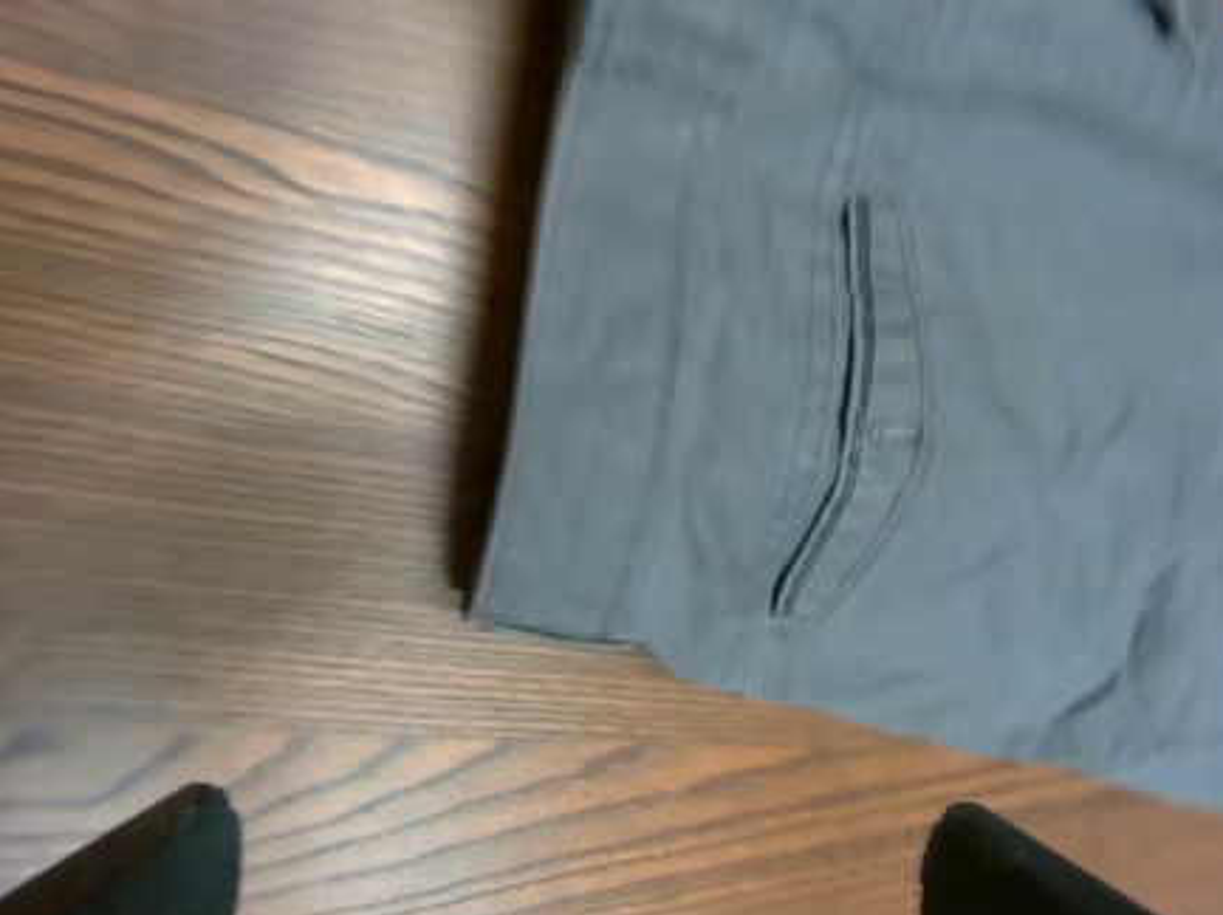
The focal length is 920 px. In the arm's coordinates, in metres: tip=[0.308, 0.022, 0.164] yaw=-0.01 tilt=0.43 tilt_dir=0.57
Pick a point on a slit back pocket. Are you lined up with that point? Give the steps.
Slit back pocket: at (882, 357)
Going straight down, the gripper lands at: (359, 494)
Offset right in the picture ~ 0.174 m
Offset up in the picture ~ 0.036 m
Picture right, in the arm's axes = (cos(yaw), sin(yaw)) = (cos(-0.01), sin(-0.01)) = (1.000, -0.010)
Picture up, in the arm's axes = (-sin(yaw), cos(yaw)) = (0.010, 1.000)
Move = offset right * picture right + offset up * picture up = 0.174 * (1.000, -0.010) + 0.036 * (0.010, 1.000) = (0.174, 0.034) m
Target = tip + move = (0.308, 0.022) + (0.174, 0.034) = (0.482, 0.056) m
Distance to move = sqrt(0.174**2 + 0.034**2) = 0.177 m
Lined up (within 0.02 m)? 0.177 >= 0.02, so no
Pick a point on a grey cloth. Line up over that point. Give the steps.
Grey cloth: at (1001, 436)
Going straight down, the gripper lands at: (359, 494)
Offset right in the picture ~ 0.230 m
Offset up in the picture ~ 0.007 m
Picture right, in the arm's axes = (cos(yaw), sin(yaw)) = (cos(-0.01), sin(-0.01)) = (1.000, -0.010)
Picture up, in the arm's axes = (-sin(yaw), cos(yaw)) = (0.010, 1.000)
Move = offset right * picture right + offset up * picture up = 0.230 * (1.000, -0.010) + 0.007 * (0.010, 1.000) = (0.230, 0.005) m
Target = tip + move = (0.308, 0.022) + (0.230, 0.005) = (0.538, 0.027) m
Distance to move = sqrt(0.230**2 + 0.005**2) = 0.230 m
Lined up to begin with (within 0.02 m)? 0.230 >= 0.02, so no
